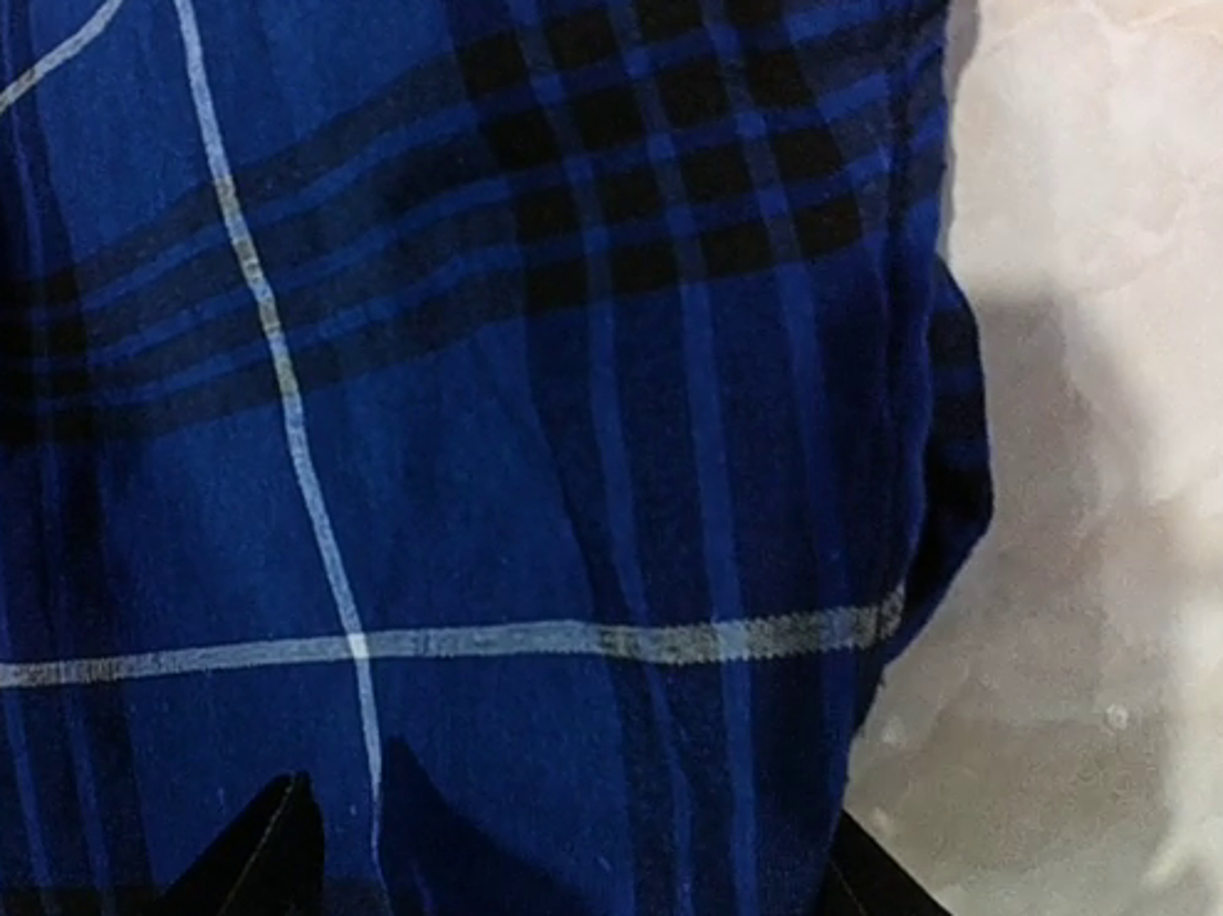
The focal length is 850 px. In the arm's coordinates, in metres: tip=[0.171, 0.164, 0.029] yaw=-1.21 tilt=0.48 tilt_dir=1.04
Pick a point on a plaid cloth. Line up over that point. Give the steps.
Plaid cloth: at (350, 318)
Where the gripper would land: (541, 811)
Gap right in the picture ≈ -0.029 m
Gap up in the picture ≈ 0.060 m
Picture right, in the arm's axes = (cos(yaw), sin(yaw)) = (cos(-1.21), sin(-1.21)) = (0.353, -0.936)
Picture up, in the arm's axes = (-sin(yaw), cos(yaw)) = (0.936, 0.353)
Move = gap right × picture right + gap up × picture up = -0.029 × (0.353, -0.936) + 0.060 × (0.936, 0.353) = (0.046, 0.048) m
New position = tip + move = (0.171, 0.164) + (0.046, 0.048) = (0.217, 0.212) m
Length of the move = √(0.046² + 0.048²) = 0.066 m
Lined up before moving (within 0.02 m)? 0.066 ≥ 0.02, so no
